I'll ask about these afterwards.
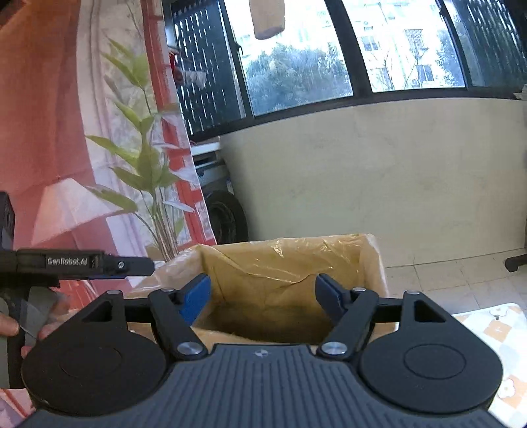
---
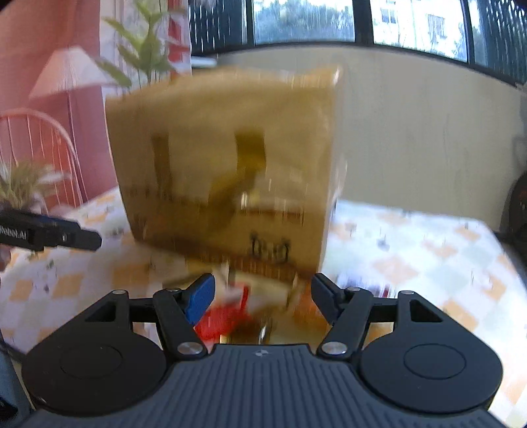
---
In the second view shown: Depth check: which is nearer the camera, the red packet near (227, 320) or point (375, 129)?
The red packet near (227, 320).
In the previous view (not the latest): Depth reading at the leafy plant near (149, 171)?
About 0.68 metres.
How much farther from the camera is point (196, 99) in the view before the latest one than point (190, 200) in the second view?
1.38 metres.
